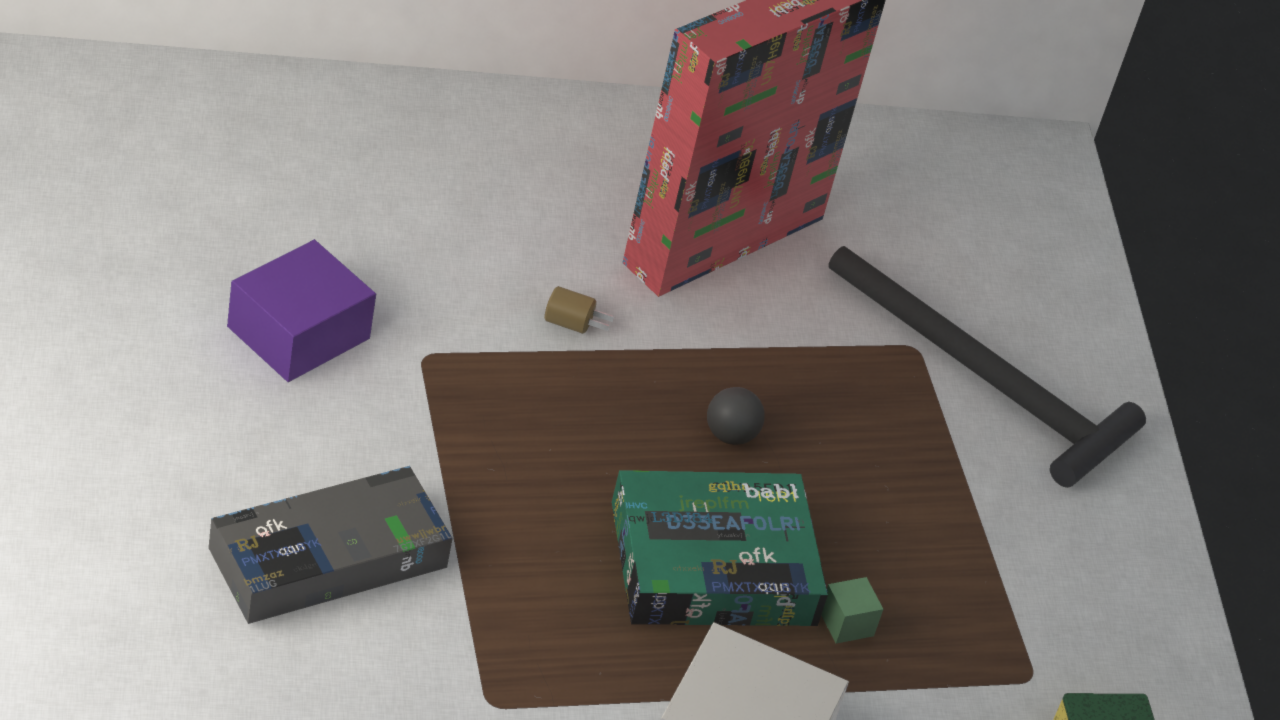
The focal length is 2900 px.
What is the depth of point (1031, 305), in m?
2.66
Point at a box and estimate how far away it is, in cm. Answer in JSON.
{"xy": [329, 543], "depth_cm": 226.6}
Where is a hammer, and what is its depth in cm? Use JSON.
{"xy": [999, 373], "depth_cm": 255.4}
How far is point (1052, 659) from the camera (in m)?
2.36
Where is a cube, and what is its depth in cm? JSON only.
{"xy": [851, 610], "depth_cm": 231.2}
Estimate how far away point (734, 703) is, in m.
2.20
